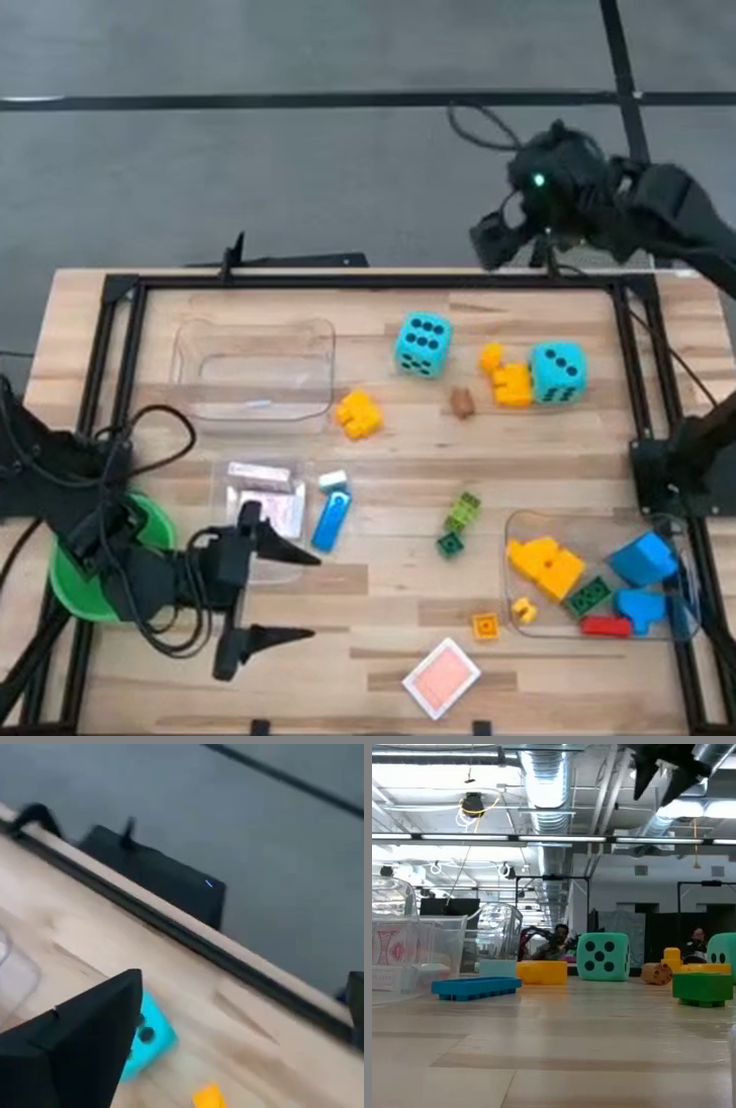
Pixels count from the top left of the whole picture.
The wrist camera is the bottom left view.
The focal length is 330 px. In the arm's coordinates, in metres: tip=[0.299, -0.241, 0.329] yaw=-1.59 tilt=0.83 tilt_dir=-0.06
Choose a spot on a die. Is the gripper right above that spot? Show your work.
Die: pixel (144, 1037)
Spot straight below the gripper: (209, 1064)
Gap right in the picture ≈ -0.072 m
Gap up in the picture ≈ 0.021 m
Picture right, in the arm's axes = (cos(yaw), sin(yaw)) = (cos(-1.59), sin(-1.59)) = (-0.019, -1.000)
Picture up, in the arm's axes = (-sin(yaw), cos(yaw)) = (1.000, -0.019)
Move = gap right * picture right + gap up * picture up = -0.072 * (-0.019, -1.000) + 0.021 * (1.000, -0.019) = (0.022, 0.072) m
New position = tip + move = (0.299, -0.241) + (0.022, 0.072) = (0.321, -0.169) m
Distance to move = sqrt(0.022^2 + 0.072^2) = 0.075 m
Lined up (within 0.02 m)? 0.075 >= 0.02, so no
